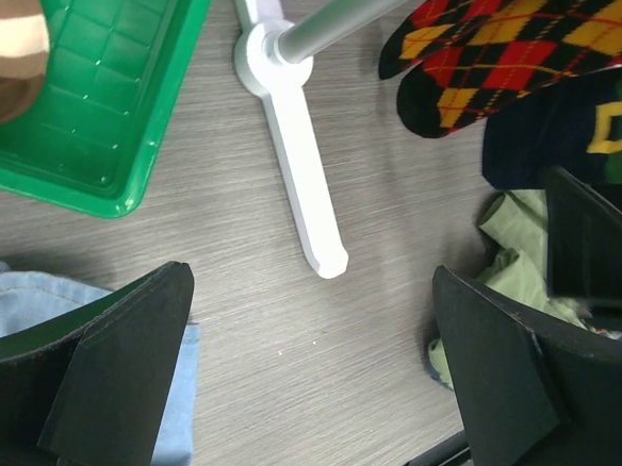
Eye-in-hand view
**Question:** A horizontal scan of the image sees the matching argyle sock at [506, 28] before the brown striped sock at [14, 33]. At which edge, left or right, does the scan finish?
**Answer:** Left.

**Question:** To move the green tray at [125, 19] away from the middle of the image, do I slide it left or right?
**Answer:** Left.

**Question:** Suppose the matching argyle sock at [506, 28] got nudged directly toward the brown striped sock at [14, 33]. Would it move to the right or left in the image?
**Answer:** Left.

